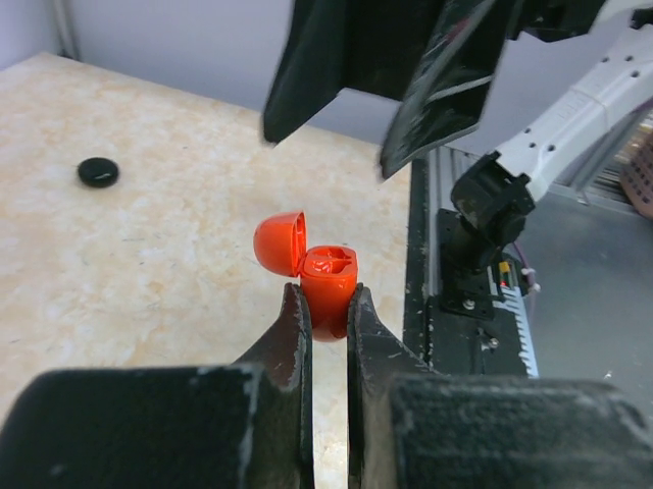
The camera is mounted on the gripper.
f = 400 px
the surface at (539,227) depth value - 655 mm
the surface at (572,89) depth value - 426 mm
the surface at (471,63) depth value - 178 mm
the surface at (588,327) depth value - 516 mm
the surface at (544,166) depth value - 424 mm
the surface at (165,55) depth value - 746 mm
